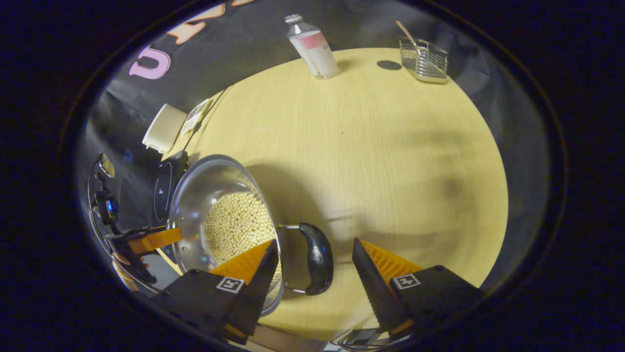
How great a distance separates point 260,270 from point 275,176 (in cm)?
17.2

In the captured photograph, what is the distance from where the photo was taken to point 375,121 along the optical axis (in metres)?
0.208

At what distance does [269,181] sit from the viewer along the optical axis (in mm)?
241

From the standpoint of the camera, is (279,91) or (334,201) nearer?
(334,201)

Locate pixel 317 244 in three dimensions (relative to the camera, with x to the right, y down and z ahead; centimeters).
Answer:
(0.3, 5.7, 11.3)

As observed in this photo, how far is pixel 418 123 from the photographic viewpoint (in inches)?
7.21

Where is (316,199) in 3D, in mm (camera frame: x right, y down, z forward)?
(4, 30, 208)

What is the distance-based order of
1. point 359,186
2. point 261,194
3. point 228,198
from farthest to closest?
point 228,198 → point 359,186 → point 261,194

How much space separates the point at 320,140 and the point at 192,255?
36.5cm

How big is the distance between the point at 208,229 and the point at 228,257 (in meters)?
0.086

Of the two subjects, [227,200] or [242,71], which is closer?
[227,200]

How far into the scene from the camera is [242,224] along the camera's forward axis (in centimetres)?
23.2

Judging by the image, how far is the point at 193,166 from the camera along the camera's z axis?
20.9 cm

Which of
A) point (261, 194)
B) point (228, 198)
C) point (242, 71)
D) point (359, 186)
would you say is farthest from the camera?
point (242, 71)

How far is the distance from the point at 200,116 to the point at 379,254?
657mm

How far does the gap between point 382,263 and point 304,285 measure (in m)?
0.136

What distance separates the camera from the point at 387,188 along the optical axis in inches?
7.08

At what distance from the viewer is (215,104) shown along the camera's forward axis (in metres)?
0.417

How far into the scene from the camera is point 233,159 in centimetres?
17.0

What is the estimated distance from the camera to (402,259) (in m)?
0.093

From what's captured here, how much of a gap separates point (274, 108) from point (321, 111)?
111mm

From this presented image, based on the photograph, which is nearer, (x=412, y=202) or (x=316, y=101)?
(x=412, y=202)

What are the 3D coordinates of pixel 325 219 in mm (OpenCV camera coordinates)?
(16, 58, 195)
